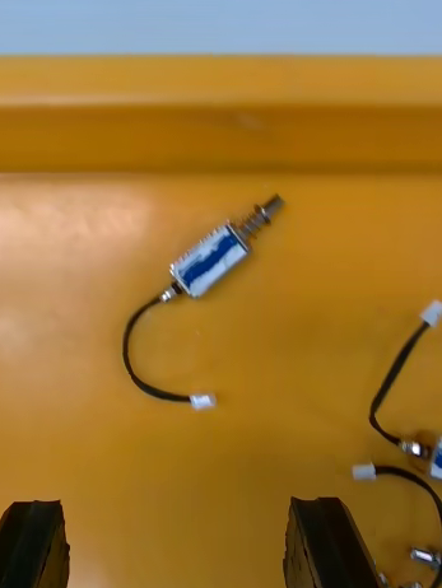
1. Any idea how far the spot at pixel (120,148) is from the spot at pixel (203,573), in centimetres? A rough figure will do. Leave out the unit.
17
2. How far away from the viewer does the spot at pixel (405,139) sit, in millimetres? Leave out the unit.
177
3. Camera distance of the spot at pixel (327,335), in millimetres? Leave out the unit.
212
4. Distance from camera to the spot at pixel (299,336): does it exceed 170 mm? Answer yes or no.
Yes
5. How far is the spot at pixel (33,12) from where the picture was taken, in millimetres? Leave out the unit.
202
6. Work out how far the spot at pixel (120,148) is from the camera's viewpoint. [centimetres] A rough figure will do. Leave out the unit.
18
